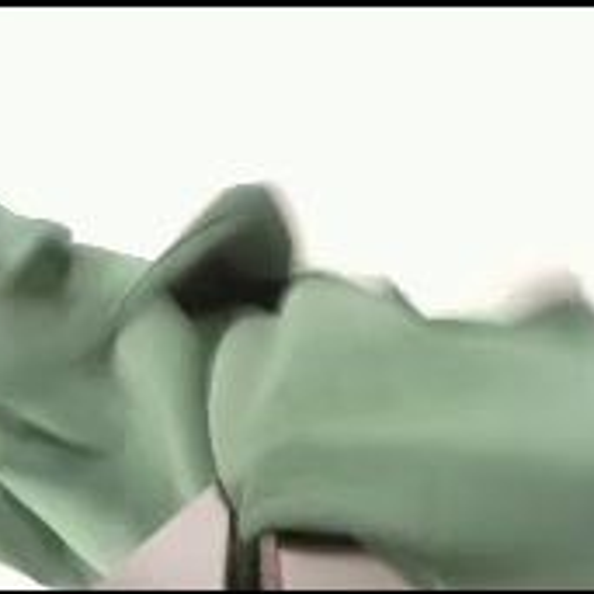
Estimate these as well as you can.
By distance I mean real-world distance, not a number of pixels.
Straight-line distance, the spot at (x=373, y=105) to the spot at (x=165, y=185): 0.143 meters.
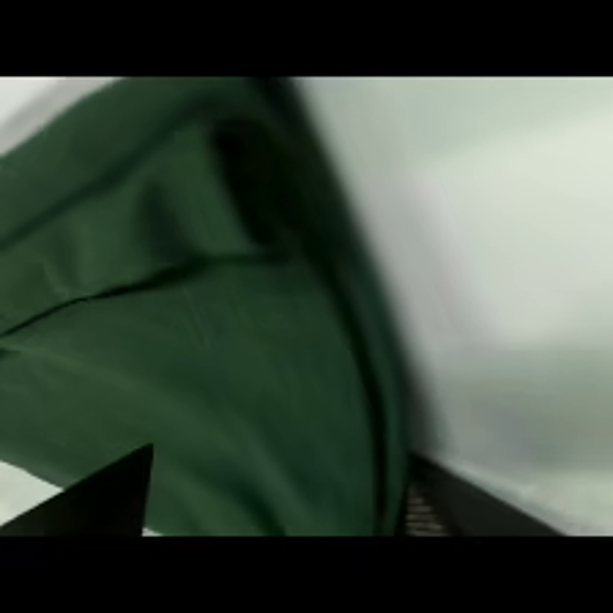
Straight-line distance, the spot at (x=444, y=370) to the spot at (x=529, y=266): 0.038 meters.
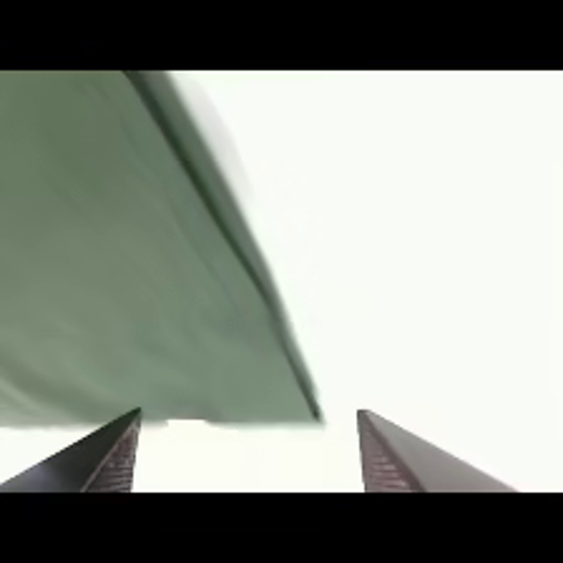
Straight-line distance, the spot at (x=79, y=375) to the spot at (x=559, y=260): 0.224 meters.
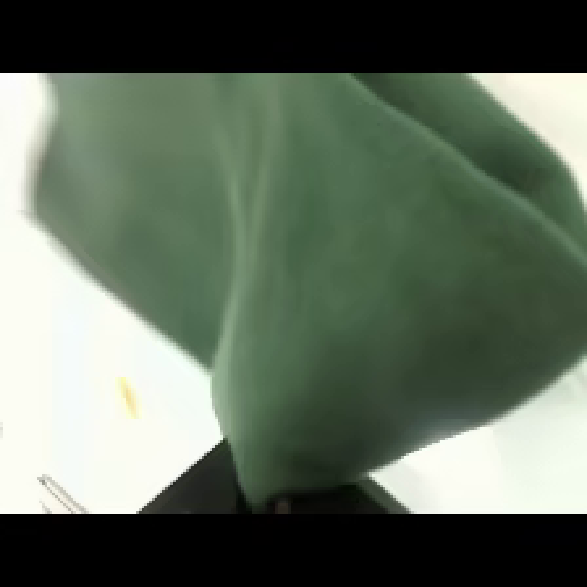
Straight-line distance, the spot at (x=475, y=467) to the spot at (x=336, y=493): 0.106 meters.
